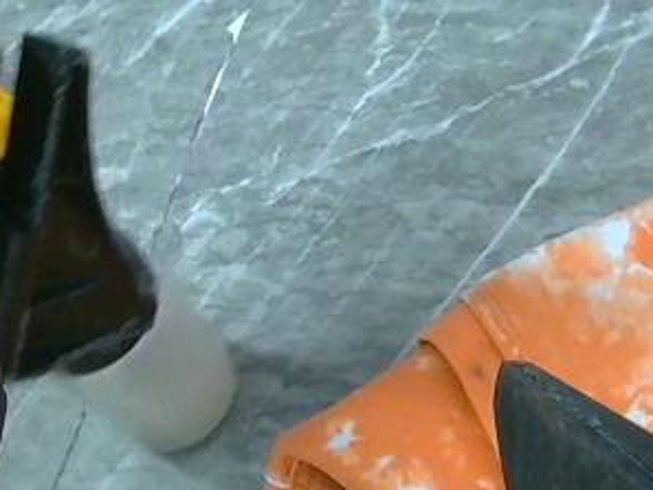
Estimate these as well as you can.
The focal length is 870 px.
From the viewpoint of this photo, the point at x=405, y=273 is 41 cm away.
The point at x=258, y=381 lies at roughly 40 cm from the camera.
The camera's distance to the point at x=348, y=357 is greater than its distance to the point at x=651, y=225 by 6 cm.
Relative to the camera, the point at x=491, y=67 sits at a depth of 45 cm.
Measured from the camera, the point at x=236, y=154 is 47 cm away.
From where the picture was taken, the point at x=181, y=128 is about 49 cm away.
The distance separating the point at x=491, y=67 and the point at x=348, y=357 is roughly 17 cm.
